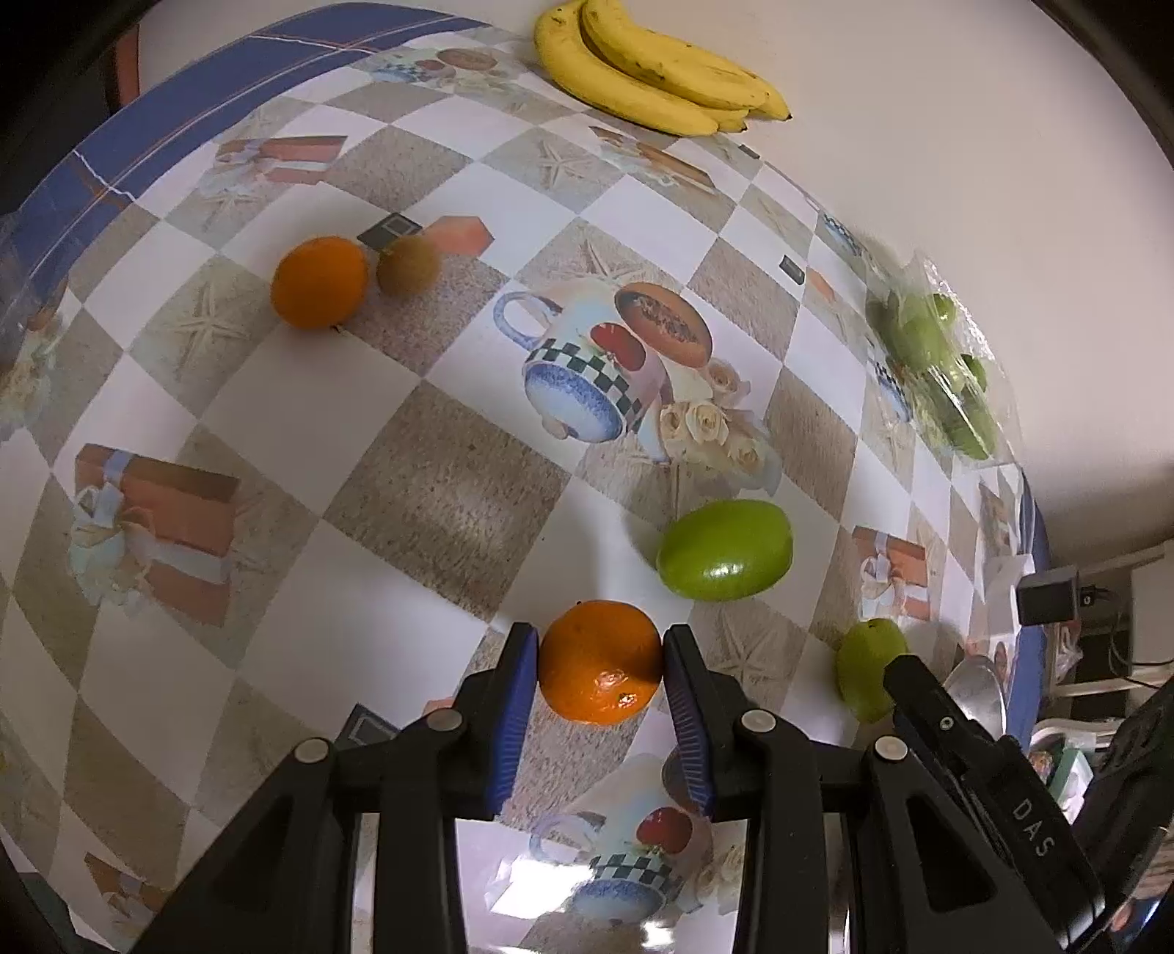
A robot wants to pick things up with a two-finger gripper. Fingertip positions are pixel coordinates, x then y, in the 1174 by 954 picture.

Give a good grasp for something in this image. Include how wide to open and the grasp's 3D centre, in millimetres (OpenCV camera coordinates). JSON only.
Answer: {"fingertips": [[700, 481], [712, 629]], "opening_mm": 58, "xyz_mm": [43, 14, 170]}

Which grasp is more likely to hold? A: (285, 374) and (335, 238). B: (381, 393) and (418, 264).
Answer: A

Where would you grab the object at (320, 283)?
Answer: [[244, 302], [406, 312]]

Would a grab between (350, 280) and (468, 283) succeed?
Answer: No

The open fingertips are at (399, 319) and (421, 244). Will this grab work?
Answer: Yes

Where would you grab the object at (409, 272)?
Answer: [[404, 330], [429, 238]]

